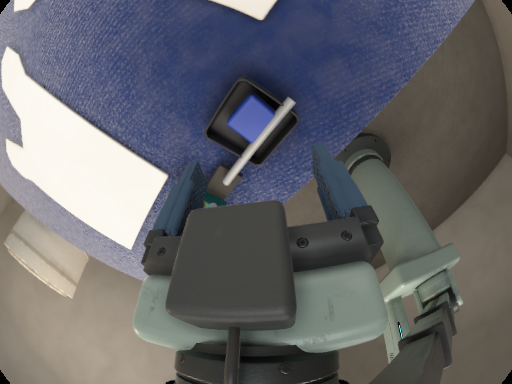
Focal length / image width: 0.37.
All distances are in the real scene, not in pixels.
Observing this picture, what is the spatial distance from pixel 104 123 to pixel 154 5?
0.648 ft

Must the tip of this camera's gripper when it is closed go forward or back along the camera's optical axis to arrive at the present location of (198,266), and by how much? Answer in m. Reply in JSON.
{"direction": "back", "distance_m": 0.114}

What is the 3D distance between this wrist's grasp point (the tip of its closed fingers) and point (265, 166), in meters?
0.133

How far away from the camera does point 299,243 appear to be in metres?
0.067

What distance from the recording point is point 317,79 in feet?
0.650

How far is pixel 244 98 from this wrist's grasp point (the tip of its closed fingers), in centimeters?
11.0

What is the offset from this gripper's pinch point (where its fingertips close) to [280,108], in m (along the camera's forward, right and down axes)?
(0.044, 0.028, -0.074)

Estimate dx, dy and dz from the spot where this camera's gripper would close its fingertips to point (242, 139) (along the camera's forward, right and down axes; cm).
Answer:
(9.5, -1.9, -5.0)

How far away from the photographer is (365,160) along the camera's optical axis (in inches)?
37.78

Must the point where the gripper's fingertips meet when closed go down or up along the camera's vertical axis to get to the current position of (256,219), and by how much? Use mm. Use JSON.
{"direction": "down", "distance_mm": 30}

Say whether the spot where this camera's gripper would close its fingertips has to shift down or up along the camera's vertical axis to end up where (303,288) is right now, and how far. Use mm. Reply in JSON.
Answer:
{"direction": "down", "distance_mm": 54}

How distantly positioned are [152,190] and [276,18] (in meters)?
0.330

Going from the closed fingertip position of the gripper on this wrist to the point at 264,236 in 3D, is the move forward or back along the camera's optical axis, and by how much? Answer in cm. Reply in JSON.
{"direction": "back", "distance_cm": 11.0}

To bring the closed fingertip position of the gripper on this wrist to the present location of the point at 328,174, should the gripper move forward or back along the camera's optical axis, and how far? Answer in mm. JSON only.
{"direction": "back", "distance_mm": 46}

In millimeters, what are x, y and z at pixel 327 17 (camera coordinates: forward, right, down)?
(142, 84, -206)

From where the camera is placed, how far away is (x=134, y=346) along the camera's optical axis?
121.2 cm

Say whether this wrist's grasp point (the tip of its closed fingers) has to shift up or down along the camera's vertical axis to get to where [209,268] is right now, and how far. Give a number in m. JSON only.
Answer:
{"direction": "down", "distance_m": 0.041}

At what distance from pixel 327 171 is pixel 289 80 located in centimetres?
15.3

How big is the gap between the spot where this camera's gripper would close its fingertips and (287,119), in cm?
11.2

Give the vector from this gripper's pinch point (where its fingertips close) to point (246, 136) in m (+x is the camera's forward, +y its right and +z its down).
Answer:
(0.068, -0.012, -0.046)
